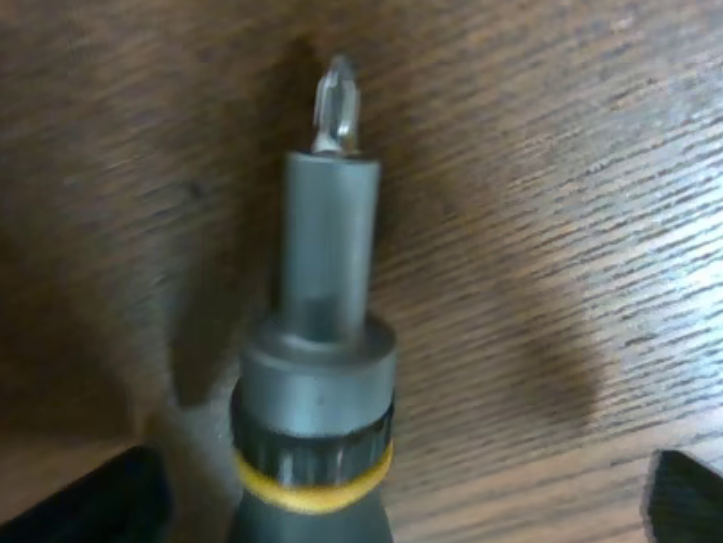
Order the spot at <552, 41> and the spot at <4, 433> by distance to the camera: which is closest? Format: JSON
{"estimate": "spot at <552, 41>"}
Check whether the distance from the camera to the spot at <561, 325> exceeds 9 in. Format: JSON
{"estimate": false}
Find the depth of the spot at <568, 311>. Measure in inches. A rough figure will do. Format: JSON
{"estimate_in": 4}
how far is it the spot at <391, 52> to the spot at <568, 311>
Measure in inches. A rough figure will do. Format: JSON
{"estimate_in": 2}
